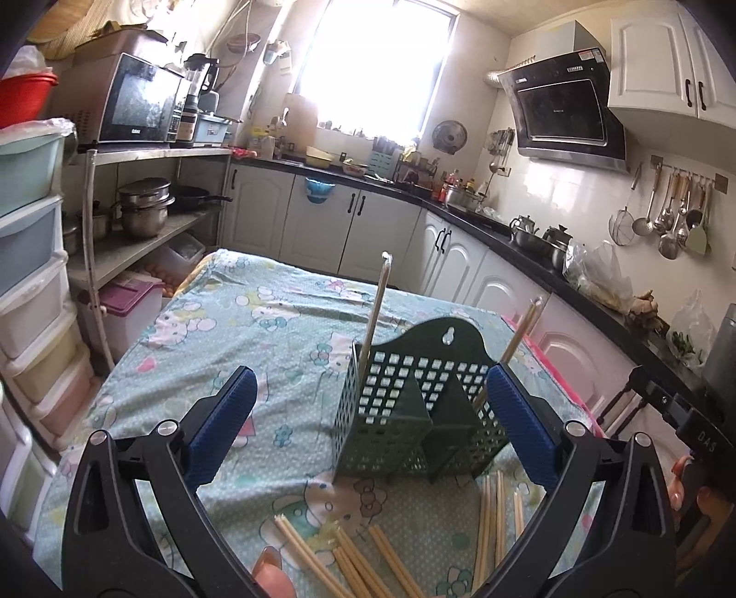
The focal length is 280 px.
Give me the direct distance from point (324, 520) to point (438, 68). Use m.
2.78
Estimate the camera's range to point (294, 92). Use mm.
1813
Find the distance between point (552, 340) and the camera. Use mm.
649
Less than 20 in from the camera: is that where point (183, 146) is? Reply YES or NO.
NO
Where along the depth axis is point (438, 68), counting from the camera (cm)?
183
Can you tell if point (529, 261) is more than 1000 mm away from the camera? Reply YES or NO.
NO
